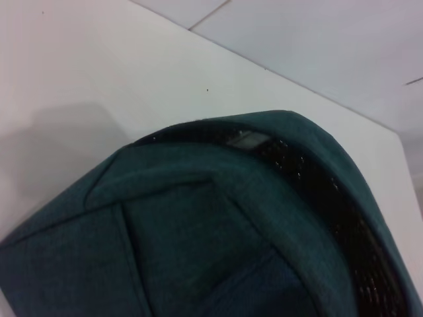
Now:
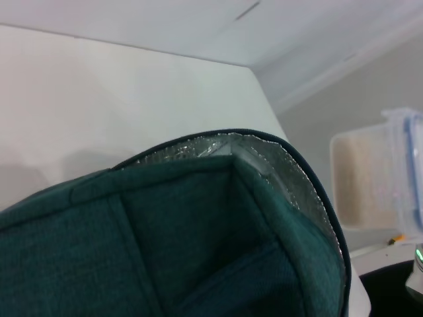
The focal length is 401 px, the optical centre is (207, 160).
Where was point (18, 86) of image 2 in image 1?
[220, 95]
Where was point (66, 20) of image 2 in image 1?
[267, 52]
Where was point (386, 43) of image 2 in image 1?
out of view
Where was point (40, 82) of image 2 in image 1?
[235, 97]
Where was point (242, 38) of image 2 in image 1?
[406, 103]
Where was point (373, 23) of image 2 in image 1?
out of view
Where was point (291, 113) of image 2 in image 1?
[421, 194]
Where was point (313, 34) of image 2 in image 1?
out of view
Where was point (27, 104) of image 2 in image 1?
[223, 111]
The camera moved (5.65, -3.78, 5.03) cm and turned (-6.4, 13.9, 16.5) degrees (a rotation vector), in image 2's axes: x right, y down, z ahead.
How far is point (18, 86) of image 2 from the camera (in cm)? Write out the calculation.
Match in image 1: (220, 95)
Lens distortion: small
With the camera's turn undone = (220, 95) rotated by (6.4, -13.9, -16.5) degrees = (95, 59)
Parallax in x = 95 − 18 = 77 px
Pixels from centre = 95 − 207 = -112 px
Depth = (focal length × move right − pixels from centre × move ahead) / parallax = (401 × 5.65 − (-112) × 5.03) / 77 = (2265.65 − (-563.36)) / 77 = 2829.01 / 77 = 36.7 cm
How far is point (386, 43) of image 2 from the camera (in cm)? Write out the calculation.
Match in image 1: out of view, so can't triangulate
Depth ≈ 119.9 cm
